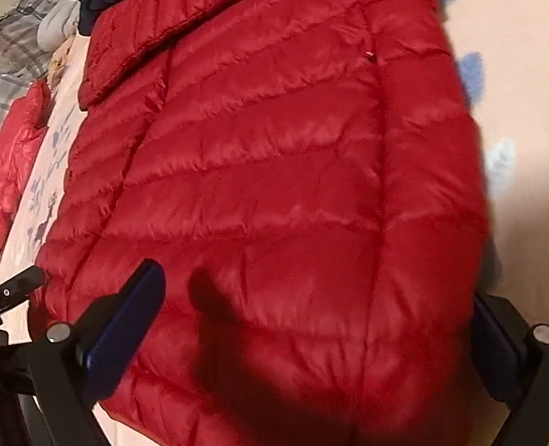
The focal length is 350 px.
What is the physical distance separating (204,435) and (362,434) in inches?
2.31

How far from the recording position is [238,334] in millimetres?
114

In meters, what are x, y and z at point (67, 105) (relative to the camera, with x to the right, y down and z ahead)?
(-0.423, -0.215, 0.577)

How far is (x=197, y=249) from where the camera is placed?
0.143 m

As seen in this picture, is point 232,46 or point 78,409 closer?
point 78,409

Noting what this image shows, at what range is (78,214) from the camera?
23.2 cm

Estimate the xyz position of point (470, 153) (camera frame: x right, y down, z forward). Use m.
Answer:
(0.065, -0.021, 0.099)

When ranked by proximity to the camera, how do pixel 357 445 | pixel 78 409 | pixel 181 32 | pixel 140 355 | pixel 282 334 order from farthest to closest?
pixel 181 32, pixel 140 355, pixel 282 334, pixel 357 445, pixel 78 409

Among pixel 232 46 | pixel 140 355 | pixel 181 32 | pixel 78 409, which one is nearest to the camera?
pixel 78 409

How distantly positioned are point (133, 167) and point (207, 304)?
0.126 m

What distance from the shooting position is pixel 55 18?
2.472 feet

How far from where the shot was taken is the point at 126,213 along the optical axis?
18.8 cm

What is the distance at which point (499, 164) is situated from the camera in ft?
0.332

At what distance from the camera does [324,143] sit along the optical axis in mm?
130

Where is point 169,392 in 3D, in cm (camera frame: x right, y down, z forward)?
(-4.3, 7.1, 12.6)

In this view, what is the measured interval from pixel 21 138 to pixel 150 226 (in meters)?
0.698

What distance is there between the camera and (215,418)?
0.108m

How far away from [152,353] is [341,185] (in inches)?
4.13

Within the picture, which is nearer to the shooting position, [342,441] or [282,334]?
[342,441]

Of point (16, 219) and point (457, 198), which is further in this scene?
point (16, 219)

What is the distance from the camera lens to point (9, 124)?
26.16 inches

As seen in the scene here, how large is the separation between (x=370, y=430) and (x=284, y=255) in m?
0.064

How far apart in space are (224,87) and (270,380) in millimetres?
148
